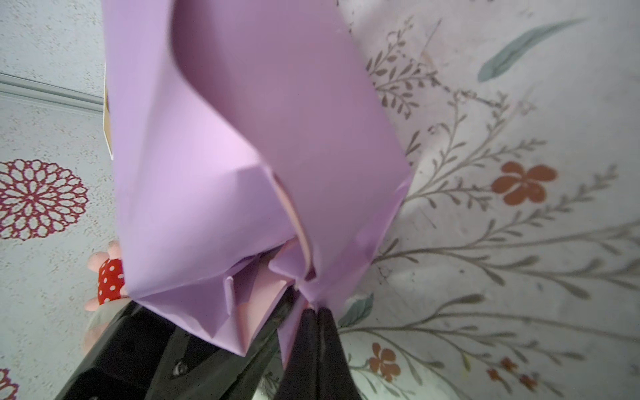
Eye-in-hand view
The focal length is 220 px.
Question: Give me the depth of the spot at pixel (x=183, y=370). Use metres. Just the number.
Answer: 0.107

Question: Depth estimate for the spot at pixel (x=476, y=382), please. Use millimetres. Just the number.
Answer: 80

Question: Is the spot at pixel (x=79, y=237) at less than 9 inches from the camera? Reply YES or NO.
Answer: NO

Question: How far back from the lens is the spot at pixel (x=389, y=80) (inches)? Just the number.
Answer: 4.0

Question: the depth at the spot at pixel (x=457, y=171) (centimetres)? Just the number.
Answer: 8.3

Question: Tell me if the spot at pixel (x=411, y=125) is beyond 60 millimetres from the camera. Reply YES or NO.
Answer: YES

